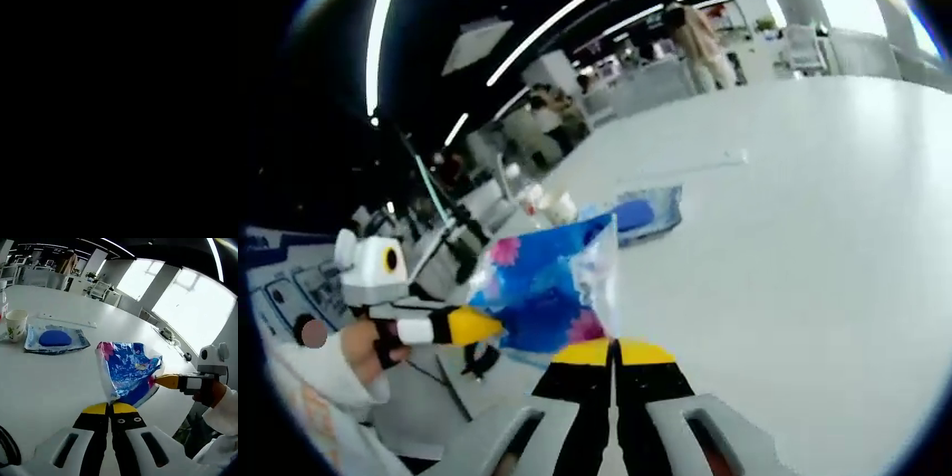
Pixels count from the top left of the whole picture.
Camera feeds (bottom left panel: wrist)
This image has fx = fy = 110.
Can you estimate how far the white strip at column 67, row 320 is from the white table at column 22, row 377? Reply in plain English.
The white strip at column 67, row 320 lies at a distance from the white table at column 22, row 377 of about 0.32 metres.
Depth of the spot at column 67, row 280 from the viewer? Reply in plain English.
Relative to the camera, the spot at column 67, row 280 sits at a depth of 2.04 metres.
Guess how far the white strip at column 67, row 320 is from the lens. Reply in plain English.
The camera is separated from the white strip at column 67, row 320 by 0.41 metres.
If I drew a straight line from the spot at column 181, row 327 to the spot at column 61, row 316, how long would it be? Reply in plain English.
Straight-line distance, the spot at column 181, row 327 to the spot at column 61, row 316: 2.41 metres.
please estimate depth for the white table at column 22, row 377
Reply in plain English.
Relative to the camera, the white table at column 22, row 377 sits at a depth of 0.16 metres.
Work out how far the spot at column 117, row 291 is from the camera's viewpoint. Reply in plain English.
Measured from the camera, the spot at column 117, row 291 is 3.74 metres away.
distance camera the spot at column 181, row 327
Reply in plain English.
The spot at column 181, row 327 lies at roughly 2.04 metres from the camera.
